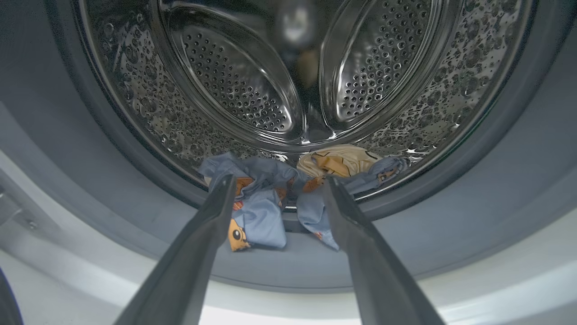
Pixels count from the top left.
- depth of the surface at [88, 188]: 15.3 cm
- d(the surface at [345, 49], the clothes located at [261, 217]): 33.8 cm
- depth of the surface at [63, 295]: 19.1 cm
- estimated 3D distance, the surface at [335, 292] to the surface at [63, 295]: 24.8 cm
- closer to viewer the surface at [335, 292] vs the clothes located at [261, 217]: the surface at [335, 292]
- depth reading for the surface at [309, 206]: 22.8 cm
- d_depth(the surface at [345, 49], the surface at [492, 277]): 24.4 cm
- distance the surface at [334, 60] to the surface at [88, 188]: 40.0 cm
